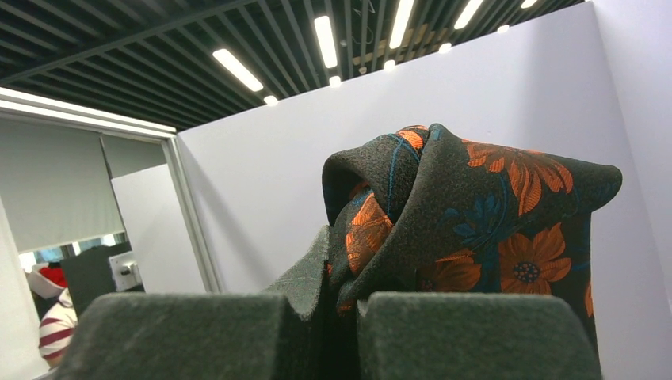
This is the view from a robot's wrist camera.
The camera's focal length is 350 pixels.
distance from camera to pixel (605, 309)? Give it in feet. 2.6
Compare pixel (120, 25) with pixel (404, 272): which one is closer to the camera? pixel (404, 272)
Is the camera closer to pixel (157, 156) than to pixel (96, 65)? No.
What is the distance between pixel (17, 51) and pixel (404, 272), measured point to point? Give it in feet. 10.7
how far apart pixel (157, 156) and pixel (605, 309)
Give it in feet. 16.3
Q: distance between pixel (120, 25) and pixel (182, 24)? Give it in feet. 1.3
